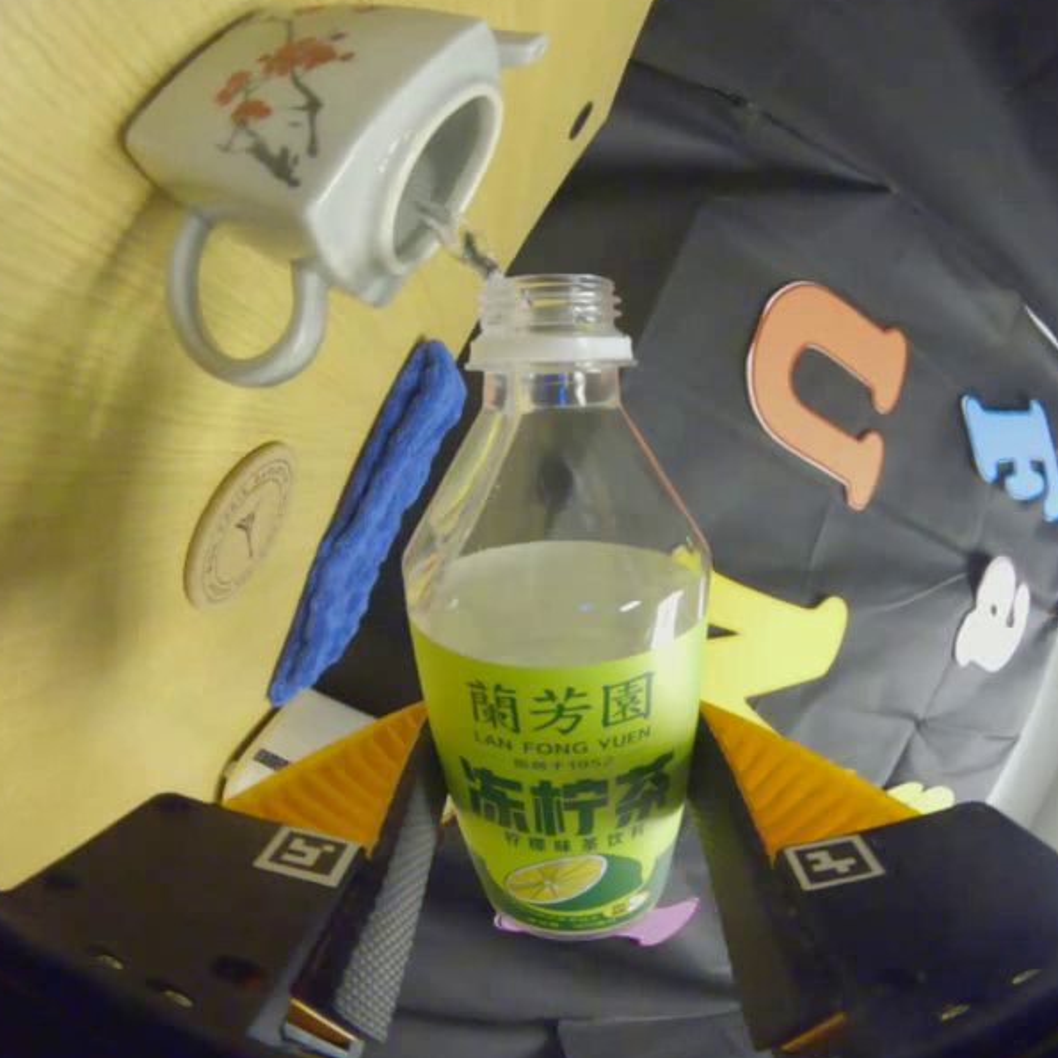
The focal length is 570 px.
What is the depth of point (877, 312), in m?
0.876
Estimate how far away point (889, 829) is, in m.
0.062
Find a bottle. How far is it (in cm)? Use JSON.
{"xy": [552, 564], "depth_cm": 9.6}
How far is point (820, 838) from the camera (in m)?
0.068
